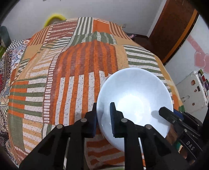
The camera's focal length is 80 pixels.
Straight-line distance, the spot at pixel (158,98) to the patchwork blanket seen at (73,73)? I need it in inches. I get 7.6 in.
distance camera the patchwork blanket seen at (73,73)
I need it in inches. The camera is 6.8 in from the patchwork blanket seen at (73,73).
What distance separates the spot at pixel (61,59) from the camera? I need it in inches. That's 7.4 in.
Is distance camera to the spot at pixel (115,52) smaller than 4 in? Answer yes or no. No.
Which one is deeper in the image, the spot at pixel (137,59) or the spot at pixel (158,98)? The spot at pixel (137,59) is farther.
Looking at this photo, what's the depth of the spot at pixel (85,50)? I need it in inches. About 7.9 in.
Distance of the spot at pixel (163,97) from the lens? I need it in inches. The camera is 5.1 in from the spot at pixel (163,97).
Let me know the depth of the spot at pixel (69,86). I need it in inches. The camera is 6.3 in from the spot at pixel (69,86).
